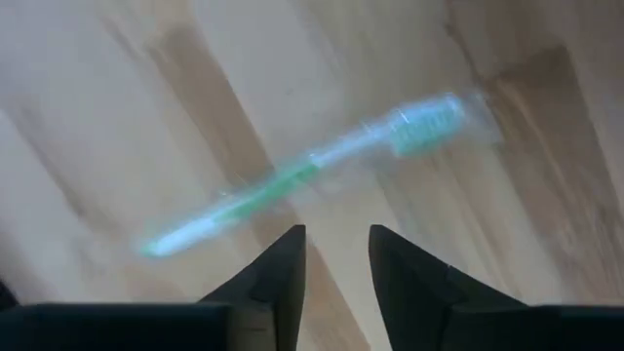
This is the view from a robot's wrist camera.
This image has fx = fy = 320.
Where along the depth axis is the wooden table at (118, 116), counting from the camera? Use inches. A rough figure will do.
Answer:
Approx. 7 in
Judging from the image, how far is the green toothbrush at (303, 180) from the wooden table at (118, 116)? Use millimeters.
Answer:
Approx. 107 mm
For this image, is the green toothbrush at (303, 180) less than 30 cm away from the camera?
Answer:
Yes
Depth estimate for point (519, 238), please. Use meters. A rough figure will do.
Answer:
Approx. 0.15 m
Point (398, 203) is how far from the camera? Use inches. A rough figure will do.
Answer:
Approx. 6 in
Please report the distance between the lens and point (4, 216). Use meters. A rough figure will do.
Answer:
Approx. 0.21 m
